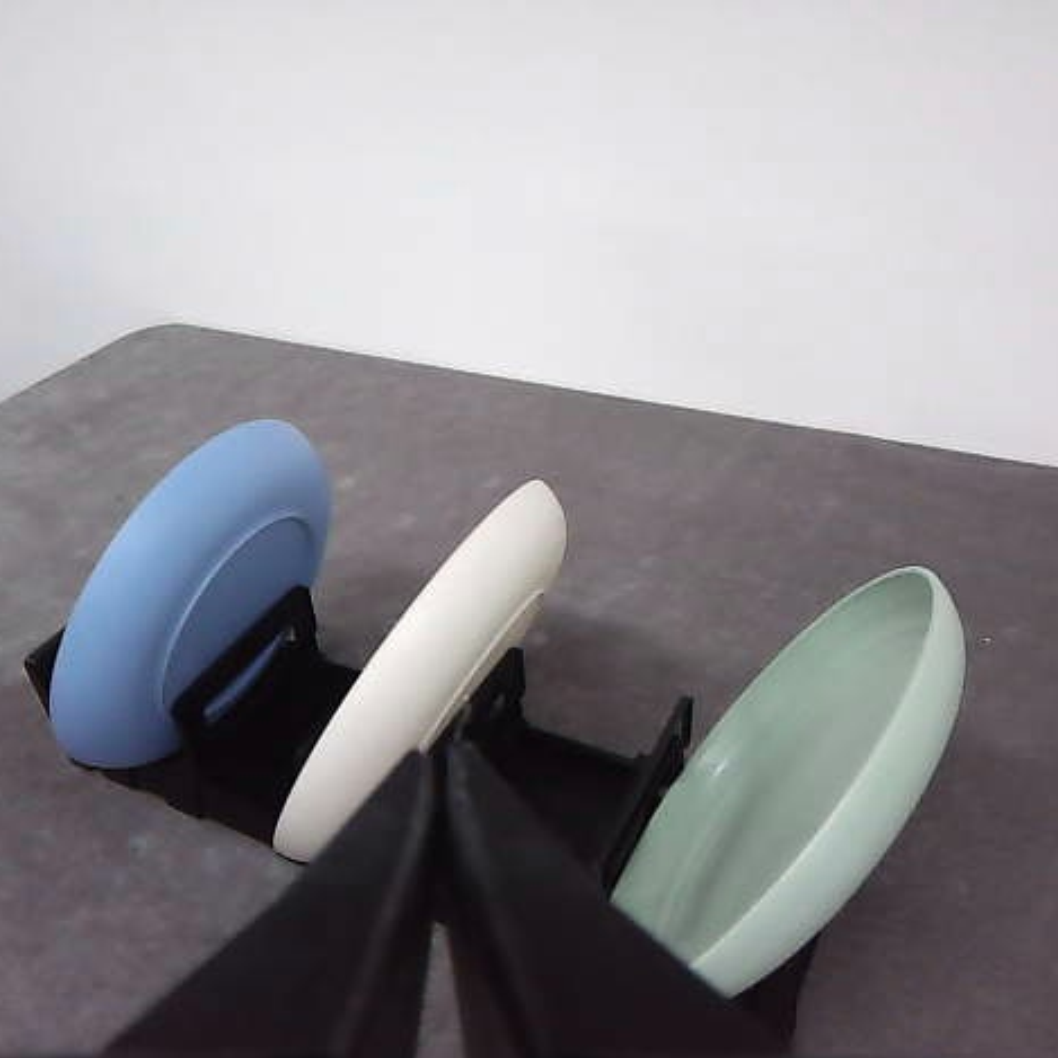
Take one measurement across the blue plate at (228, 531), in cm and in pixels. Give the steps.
Physical span ≈ 18.6 cm
Opposite edges: (62, 743), (307, 443)
Span in the image = √((307 − 62)² + (743 − 443)²) = 387 px
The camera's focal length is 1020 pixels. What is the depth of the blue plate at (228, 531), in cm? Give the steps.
Depth = focal length × physical span / span in the image = 1020 × 18.6 / 387 = 49.0 cm
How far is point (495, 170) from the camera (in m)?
0.800
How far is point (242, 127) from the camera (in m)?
0.911
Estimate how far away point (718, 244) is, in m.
0.736
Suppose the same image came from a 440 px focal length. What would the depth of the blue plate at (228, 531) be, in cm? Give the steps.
Depth = focal length × physical span / span in the image = 440 × 18.6 / 387 = 21.1 cm
